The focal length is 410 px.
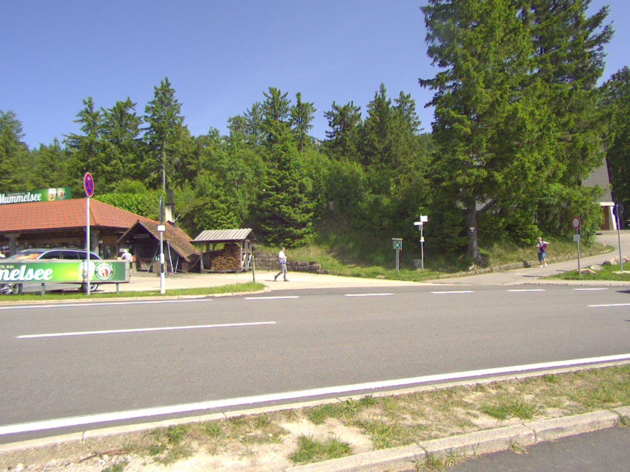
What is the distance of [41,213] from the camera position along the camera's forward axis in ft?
94.9

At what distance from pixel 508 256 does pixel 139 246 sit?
2454 centimetres

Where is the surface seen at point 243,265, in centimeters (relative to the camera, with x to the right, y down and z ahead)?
(-487, 190, 2707)

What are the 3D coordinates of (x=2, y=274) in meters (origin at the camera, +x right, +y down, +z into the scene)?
(-7.76, 0.93, 9.56)

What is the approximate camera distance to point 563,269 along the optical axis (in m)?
21.6

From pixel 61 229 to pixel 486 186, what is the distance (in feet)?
94.2

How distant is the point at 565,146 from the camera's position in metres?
26.4

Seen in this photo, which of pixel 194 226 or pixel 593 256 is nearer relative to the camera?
pixel 593 256

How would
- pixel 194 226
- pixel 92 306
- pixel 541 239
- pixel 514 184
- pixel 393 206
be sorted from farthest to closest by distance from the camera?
pixel 194 226 > pixel 393 206 > pixel 541 239 > pixel 514 184 > pixel 92 306

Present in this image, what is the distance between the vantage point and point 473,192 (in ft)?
77.0

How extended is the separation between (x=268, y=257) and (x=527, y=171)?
16.7 meters

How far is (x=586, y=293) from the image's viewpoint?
478 inches

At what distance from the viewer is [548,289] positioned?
1336 cm

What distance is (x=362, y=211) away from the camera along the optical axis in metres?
30.2

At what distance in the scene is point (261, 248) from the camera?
29233 mm

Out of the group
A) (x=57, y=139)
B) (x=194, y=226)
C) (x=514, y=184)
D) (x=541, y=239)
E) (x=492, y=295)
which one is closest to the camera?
(x=492, y=295)

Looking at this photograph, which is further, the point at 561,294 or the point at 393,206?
the point at 393,206

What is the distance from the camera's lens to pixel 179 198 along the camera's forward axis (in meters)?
38.0

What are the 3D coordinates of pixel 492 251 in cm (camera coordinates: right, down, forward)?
(1082, 92, 2567)

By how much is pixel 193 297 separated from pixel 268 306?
2.50 m

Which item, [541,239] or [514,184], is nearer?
[514,184]

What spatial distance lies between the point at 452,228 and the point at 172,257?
19.2 m

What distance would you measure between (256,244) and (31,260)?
19.9 meters
